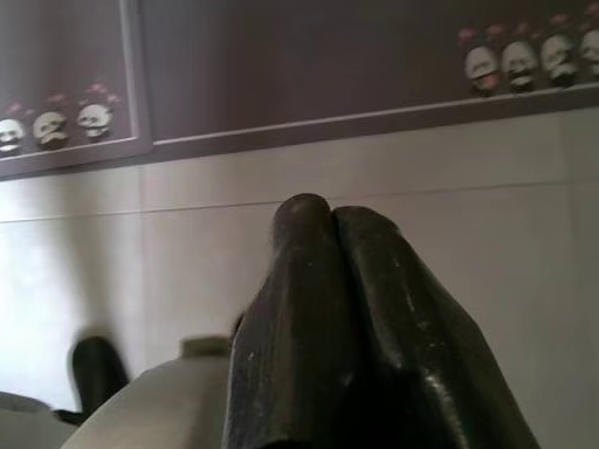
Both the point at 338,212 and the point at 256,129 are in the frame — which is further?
the point at 256,129

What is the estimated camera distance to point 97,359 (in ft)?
2.066

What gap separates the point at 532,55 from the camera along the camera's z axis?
62.1cm

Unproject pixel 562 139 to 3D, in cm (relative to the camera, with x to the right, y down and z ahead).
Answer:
(34.1, -11.1, 61.9)

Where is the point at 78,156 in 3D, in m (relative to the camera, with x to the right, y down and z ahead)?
(-0.311, -0.097, 0.649)

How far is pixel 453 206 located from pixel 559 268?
157mm

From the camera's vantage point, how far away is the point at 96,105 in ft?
2.127

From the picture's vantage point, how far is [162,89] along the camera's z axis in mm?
645

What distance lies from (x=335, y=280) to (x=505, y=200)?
2.021 ft

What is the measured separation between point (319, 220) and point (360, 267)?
0.045ft

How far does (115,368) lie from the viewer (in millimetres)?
633

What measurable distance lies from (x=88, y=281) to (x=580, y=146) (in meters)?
0.683

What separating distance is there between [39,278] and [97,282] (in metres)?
0.087

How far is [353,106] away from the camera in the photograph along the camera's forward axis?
2.064ft

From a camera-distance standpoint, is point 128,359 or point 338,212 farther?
point 128,359

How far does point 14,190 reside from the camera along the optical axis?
65.8 cm

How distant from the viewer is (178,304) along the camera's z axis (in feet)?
2.094

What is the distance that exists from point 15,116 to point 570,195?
30.24 inches

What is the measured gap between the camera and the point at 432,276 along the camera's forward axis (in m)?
0.069

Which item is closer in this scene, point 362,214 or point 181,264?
point 362,214

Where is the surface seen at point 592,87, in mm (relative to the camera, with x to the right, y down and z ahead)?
(381, -179, 618)
